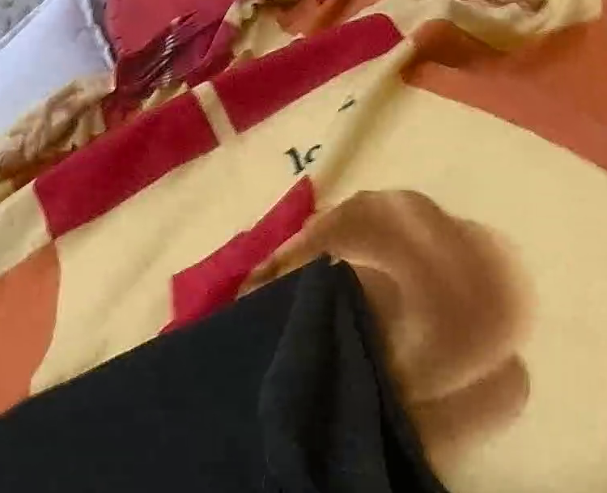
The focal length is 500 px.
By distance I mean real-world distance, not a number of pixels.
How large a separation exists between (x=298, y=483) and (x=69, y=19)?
2.999 feet

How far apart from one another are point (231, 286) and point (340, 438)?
108 mm

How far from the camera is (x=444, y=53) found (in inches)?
11.65

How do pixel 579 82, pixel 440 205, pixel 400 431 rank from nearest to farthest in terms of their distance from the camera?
1. pixel 400 431
2. pixel 440 205
3. pixel 579 82

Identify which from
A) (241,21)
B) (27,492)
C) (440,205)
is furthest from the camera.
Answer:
(241,21)

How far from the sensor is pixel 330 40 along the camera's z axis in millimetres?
312

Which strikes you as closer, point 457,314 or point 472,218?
point 457,314

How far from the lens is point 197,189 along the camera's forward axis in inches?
11.20

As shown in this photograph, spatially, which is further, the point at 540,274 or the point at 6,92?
the point at 6,92

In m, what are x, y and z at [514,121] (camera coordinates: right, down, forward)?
(0.093, -0.059, 0.206)

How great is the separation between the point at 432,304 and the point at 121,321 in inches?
5.70

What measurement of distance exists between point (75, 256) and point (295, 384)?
22.4 centimetres

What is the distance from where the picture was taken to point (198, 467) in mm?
132

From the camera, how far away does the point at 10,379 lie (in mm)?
231

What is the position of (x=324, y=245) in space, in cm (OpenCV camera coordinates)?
(0.8, 0.0, 20.3)

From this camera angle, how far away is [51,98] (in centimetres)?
71.5

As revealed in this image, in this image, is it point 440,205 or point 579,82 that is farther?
point 579,82

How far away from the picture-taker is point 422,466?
0.358 ft

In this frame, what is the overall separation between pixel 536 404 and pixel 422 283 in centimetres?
6.3

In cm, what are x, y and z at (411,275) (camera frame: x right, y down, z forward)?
(3.9, 1.0, 17.6)

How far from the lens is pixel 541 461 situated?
0.108 metres

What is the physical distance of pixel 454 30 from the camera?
0.303 metres

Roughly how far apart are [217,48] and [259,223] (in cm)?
58.7
